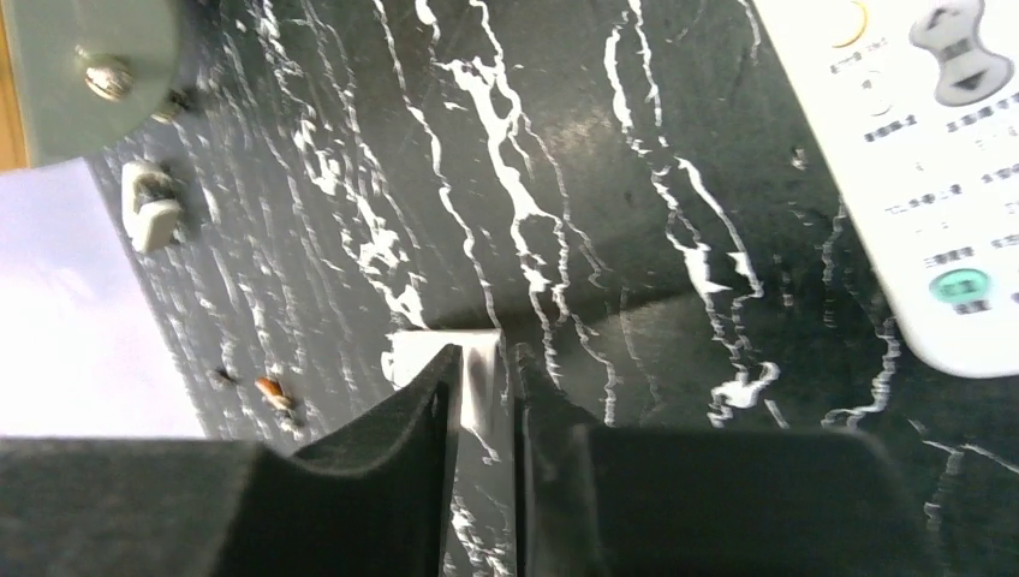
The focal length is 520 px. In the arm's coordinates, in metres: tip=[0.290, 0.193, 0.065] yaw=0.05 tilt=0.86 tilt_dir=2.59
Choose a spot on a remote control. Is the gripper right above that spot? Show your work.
Remote control: pixel (900, 65)
Where the gripper would land: (590, 298)
Offset right in the picture ≈ 0.076 m
Offset up in the picture ≈ 0.077 m
Picture right, in the arm's axes = (cos(yaw), sin(yaw)) = (cos(0.05), sin(0.05)) = (0.999, 0.050)
Picture up, in the arm's axes = (-sin(yaw), cos(yaw)) = (-0.050, 0.999)
Move = offset right × picture right + offset up × picture up = 0.076 × (0.999, 0.050) + 0.077 × (-0.050, 0.999) = (0.072, 0.081) m
Goal = tip + move = (0.290, 0.193) + (0.072, 0.081) = (0.362, 0.274) m
Distance to move = √(0.072² + 0.081²) = 0.108 m
Lined up (within 0.02 m)? 0.108 ≥ 0.02, so no
